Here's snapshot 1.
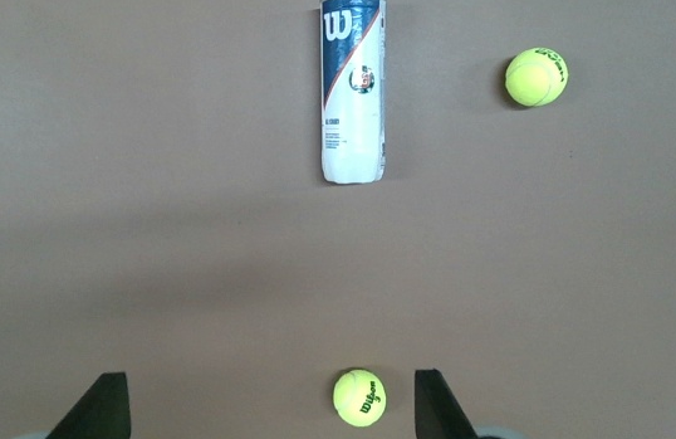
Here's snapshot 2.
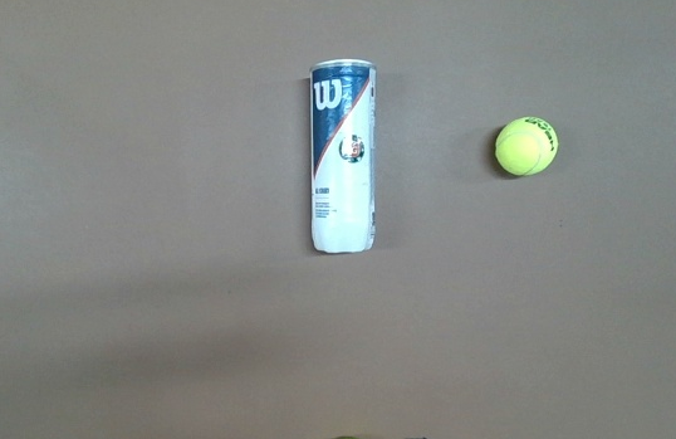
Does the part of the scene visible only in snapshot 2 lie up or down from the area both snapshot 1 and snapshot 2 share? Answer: Up
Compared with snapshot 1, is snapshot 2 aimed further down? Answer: No
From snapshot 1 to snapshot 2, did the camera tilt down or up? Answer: Up
